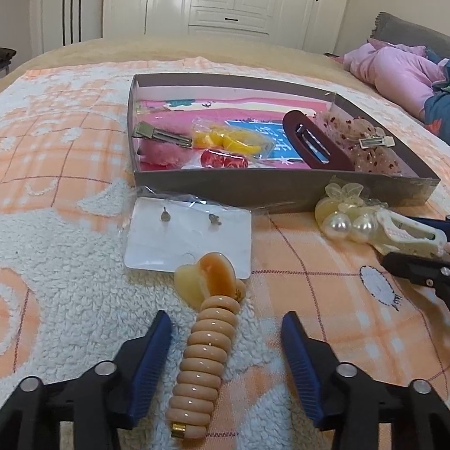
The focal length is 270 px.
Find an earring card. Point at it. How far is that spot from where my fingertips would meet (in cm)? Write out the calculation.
Where the fingertips would meet: pixel (224, 323), depth ≈ 13.1 cm
Earring card: pixel (159, 245), depth ≈ 12.9 cm
Forward = object depth − fingertip depth = 12.9 − 13.1 = -0.2 cm
Right of the fingertips ≈ -3.2 cm
Down from the fingertips ≈ -3.9 cm
Total distance = √(forward² + right² + down²) = √((-0.2)² + (-3.2)² + (-3.9)²) = 5.0 cm
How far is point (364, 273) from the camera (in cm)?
15.5
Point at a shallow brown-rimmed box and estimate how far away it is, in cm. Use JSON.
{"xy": [293, 190], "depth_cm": 16.5}
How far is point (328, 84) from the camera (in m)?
0.547
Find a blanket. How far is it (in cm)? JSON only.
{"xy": [4, 280], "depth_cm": 11.0}
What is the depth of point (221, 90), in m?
0.302
